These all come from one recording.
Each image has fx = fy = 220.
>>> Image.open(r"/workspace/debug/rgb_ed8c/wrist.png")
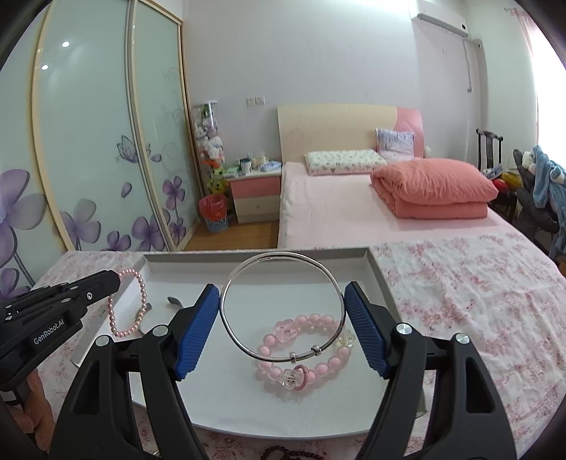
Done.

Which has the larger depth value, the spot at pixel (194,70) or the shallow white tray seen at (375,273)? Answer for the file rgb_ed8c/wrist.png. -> The spot at pixel (194,70).
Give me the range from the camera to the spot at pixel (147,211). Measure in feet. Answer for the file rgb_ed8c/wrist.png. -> 4.3ft.
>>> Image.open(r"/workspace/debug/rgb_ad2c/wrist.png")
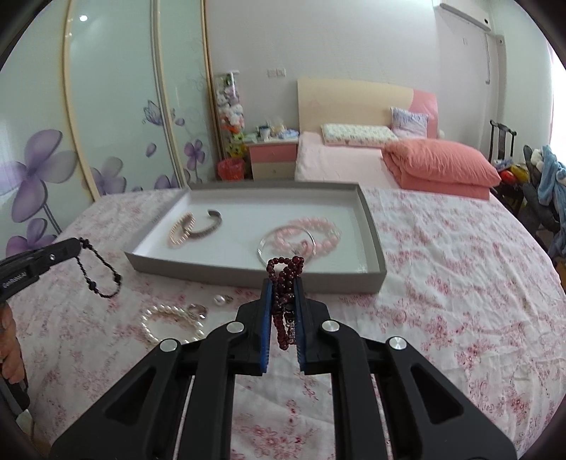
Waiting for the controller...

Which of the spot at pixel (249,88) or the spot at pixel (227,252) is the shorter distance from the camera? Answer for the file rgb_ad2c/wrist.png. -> The spot at pixel (227,252).
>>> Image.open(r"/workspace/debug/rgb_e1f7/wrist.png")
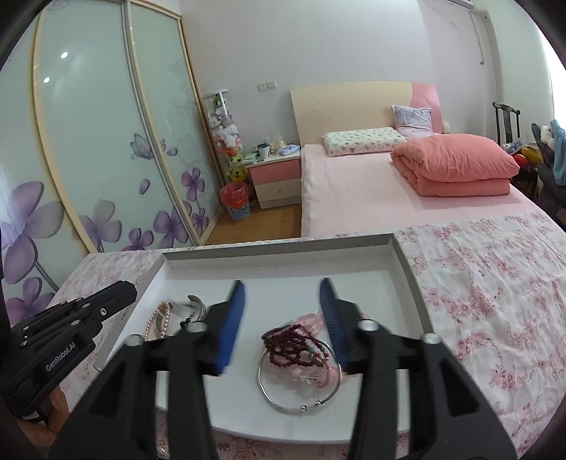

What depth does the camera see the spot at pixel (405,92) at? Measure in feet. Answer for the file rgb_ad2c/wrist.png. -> 5.2ft.
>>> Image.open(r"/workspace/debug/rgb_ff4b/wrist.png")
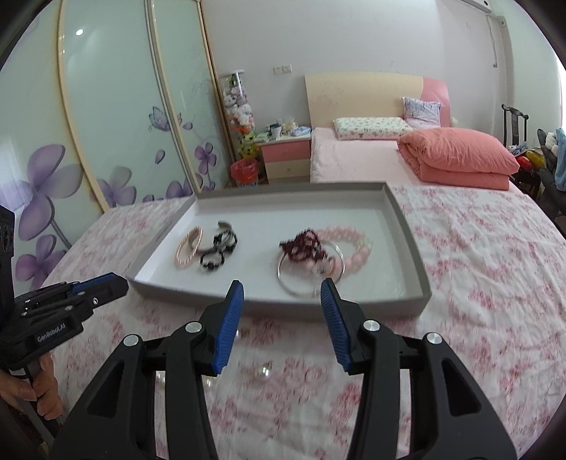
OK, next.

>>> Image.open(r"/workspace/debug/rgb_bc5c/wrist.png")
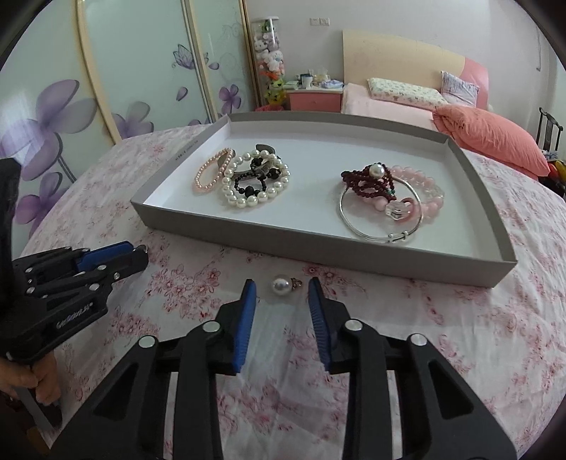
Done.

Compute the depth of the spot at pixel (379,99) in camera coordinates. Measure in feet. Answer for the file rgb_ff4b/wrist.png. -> 5.4ft.
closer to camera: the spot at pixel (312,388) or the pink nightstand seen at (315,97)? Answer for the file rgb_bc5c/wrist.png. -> The spot at pixel (312,388).
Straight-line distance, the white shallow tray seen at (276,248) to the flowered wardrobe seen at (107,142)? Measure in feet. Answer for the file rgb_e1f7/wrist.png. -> 4.0ft.
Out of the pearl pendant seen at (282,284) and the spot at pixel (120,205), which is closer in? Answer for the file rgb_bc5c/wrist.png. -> The pearl pendant seen at (282,284).
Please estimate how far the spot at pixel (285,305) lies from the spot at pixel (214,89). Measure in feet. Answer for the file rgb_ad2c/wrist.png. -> 7.6ft.
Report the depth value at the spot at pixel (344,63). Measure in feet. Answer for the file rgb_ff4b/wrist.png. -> 5.1ft.
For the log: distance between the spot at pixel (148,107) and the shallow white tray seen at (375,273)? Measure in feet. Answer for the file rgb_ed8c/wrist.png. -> 5.7ft.
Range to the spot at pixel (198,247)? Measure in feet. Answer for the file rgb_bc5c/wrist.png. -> 0.6ft.
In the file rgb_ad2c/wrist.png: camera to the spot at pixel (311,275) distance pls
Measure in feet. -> 0.7ft.
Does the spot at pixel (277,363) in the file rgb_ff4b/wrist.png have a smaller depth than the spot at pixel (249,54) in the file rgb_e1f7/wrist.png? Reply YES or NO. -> YES.
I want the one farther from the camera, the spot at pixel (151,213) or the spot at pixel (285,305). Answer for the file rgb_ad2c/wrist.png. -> The spot at pixel (151,213).
